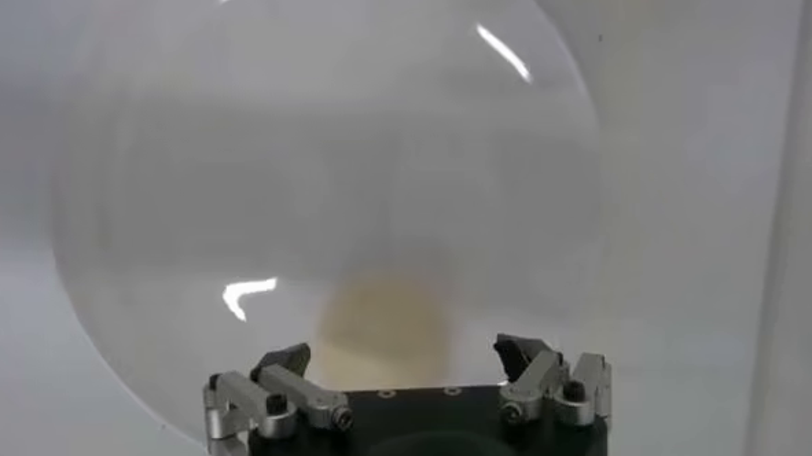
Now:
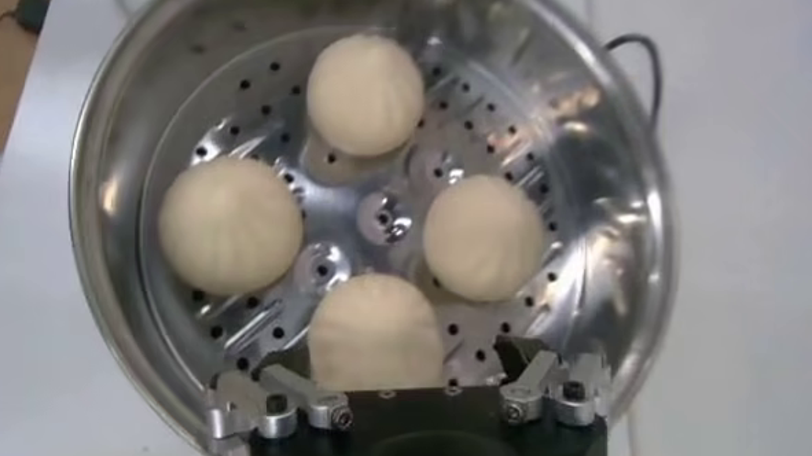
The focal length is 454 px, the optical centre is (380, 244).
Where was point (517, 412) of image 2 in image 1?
on the gripper
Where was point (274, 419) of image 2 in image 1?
moved
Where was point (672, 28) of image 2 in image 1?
out of view
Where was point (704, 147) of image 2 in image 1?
out of view
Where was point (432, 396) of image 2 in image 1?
on the gripper
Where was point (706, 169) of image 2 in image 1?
out of view
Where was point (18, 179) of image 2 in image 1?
out of view
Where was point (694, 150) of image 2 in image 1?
out of view
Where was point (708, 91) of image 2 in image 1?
out of view
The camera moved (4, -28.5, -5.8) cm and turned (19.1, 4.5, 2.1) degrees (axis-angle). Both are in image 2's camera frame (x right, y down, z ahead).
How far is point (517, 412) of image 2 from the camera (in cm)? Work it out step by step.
Same point in image 1: it moves with the camera, so can't triangulate
Depth by eye ≈ 15.0 cm
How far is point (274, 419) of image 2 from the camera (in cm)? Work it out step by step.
Same point in image 1: it moved, so can't triangulate
Depth by eye ≈ 14.3 cm
